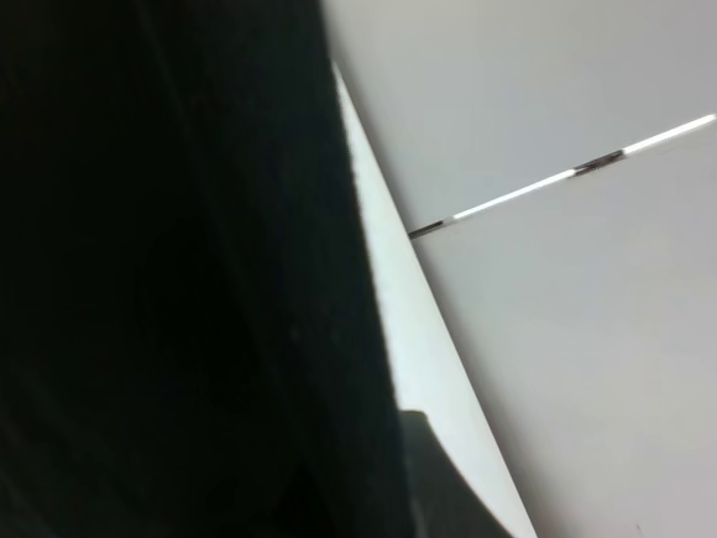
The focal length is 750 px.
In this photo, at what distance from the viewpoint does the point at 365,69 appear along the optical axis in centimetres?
68.9

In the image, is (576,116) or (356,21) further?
(356,21)

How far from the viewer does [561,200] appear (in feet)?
1.986

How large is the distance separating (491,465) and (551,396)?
90 mm

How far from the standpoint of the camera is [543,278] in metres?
0.643

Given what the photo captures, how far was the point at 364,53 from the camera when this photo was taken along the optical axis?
26.90 inches

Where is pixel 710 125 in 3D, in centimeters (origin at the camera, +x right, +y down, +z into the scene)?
(23.7, -9.7, 51.8)

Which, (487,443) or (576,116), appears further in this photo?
(487,443)

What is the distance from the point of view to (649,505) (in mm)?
100

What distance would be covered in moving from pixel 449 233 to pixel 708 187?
22.2cm

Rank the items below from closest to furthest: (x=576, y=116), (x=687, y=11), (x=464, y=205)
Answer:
(x=687, y=11) < (x=576, y=116) < (x=464, y=205)

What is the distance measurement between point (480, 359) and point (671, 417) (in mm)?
177

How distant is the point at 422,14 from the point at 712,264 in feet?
0.981

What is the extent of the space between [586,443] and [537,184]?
0.782 feet

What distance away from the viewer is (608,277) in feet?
1.986

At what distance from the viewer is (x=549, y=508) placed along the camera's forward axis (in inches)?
28.98

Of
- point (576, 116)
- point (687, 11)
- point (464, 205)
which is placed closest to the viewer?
point (687, 11)

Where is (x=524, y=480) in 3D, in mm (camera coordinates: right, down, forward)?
(163, 208, 745)

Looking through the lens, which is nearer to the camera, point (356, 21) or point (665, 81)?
point (665, 81)

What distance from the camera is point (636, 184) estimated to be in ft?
1.855

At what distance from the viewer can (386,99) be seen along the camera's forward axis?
0.683 meters

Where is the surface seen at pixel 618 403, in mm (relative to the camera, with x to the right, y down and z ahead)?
(219, 113, 640)

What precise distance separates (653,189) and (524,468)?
1.031ft
